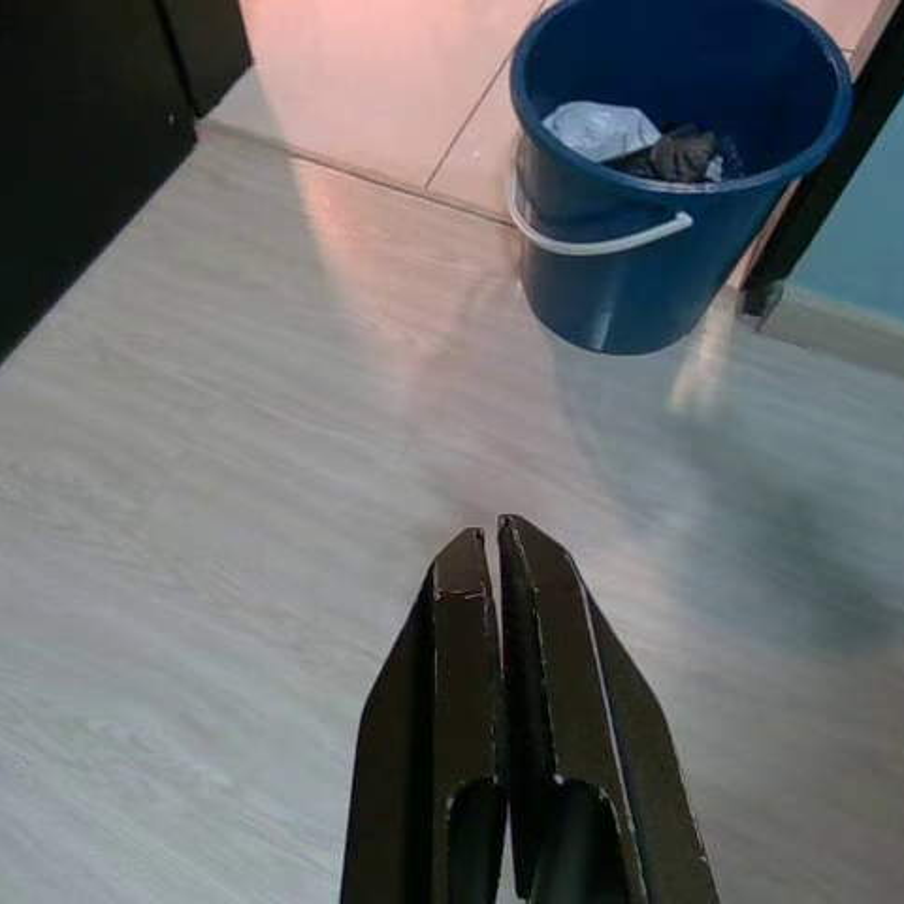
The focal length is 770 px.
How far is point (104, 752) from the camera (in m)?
0.701
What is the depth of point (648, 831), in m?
0.067
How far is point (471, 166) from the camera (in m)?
1.026
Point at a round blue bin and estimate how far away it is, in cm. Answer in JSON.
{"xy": [629, 255], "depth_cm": 70.5}
